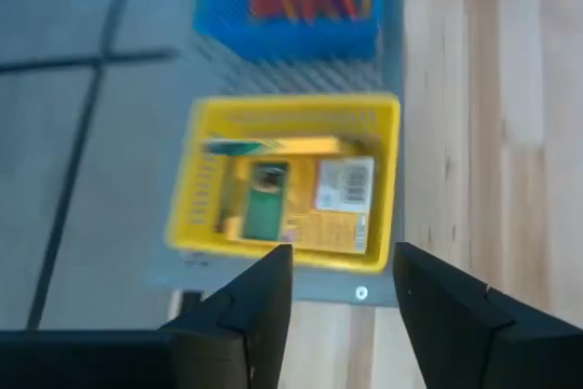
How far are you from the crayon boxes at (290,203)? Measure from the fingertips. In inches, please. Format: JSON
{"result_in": 6}
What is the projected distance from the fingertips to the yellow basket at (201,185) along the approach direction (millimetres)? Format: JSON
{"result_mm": 156}
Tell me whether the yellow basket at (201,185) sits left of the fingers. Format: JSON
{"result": true}
